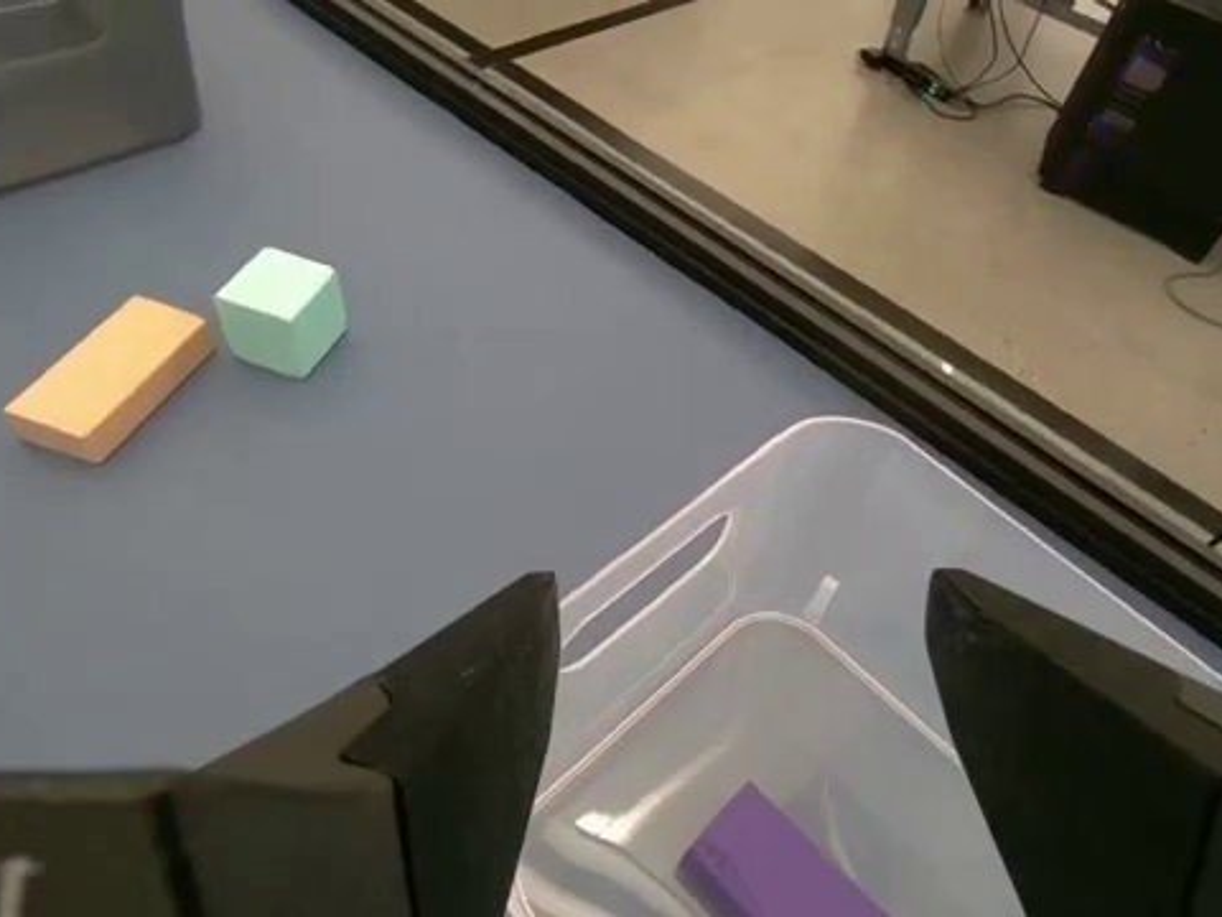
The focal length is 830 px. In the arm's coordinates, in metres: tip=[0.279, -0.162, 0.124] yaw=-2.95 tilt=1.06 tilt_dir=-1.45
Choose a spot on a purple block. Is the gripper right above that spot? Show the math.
Purple block: pixel (754, 869)
Spot straight below the gripper: (638, 871)
Gap right in the image ≈ 0.027 m
Gap up in the image ≈ -0.003 m
Image right, in the arm's axes = (cos(yaw), sin(yaw)) = (cos(-2.95), sin(-2.95)) = (-0.982, -0.190)
Image up, in the arm's axes = (-sin(yaw), cos(yaw)) = (0.190, -0.982)
Move = gap right · image right + gap up · image up = 0.027 · (-0.982, -0.190) + (-0.003) · (0.190, -0.982) = (-0.027, -0.002) m
Goal = tip + move = (0.279, -0.162) + (-0.027, -0.002) = (0.252, -0.164) m
Length of the move = √((-0.027)² + (-0.002)²) = 0.027 m
Lined up (within 0.02 m)? 0.027 ≥ 0.02, so no
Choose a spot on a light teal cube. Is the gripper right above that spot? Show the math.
Light teal cube: pixel (281, 306)
Spot straight below the gripper: (638, 871)
Gap right in the image ≈ -0.128 m
Gap up in the image ≈ 0.165 m
Image right, in the arm's axes = (cos(yaw), sin(yaw)) = (cos(-2.95), sin(-2.95)) = (-0.982, -0.190)
Image up, in the arm's axes = (-sin(yaw), cos(yaw)) = (0.190, -0.982)
Move = gap right · image right + gap up · image up = -0.128 · (-0.982, -0.190) + 0.165 · (0.190, -0.982) = (0.157, -0.138) m
Goal = tip + move = (0.279, -0.162) + (0.157, -0.138) = (0.436, -0.300) m
Length of the move = √(0.157² + (-0.138)²) = 0.209 m
Lined up (within 0.02 m)? 0.209 ≥ 0.02, so no
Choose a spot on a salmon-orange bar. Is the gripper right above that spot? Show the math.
Salmon-orange bar: pixel (92, 396)
Spot straight below the gripper: (638, 871)
Gap right in the image ≈ -0.177 m
Gap up in the image ≈ 0.126 m
Image right, in the arm's axes = (cos(yaw), sin(yaw)) = (cos(-2.95), sin(-2.95)) = (-0.982, -0.190)
Image up, in the arm's axes = (-sin(yaw), cos(yaw)) = (0.190, -0.982)
Move = gap right · image right + gap up · image up = -0.177 · (-0.982, -0.190) + 0.126 · (0.190, -0.982) = (0.198, -0.090) m
Goal = tip + move = (0.279, -0.162) + (0.198, -0.090) = (0.477, -0.252) m
Length of the move = √(0.198² + (-0.090)²) = 0.217 m
Lined up (within 0.02 m)? 0.217 ≥ 0.02, so no
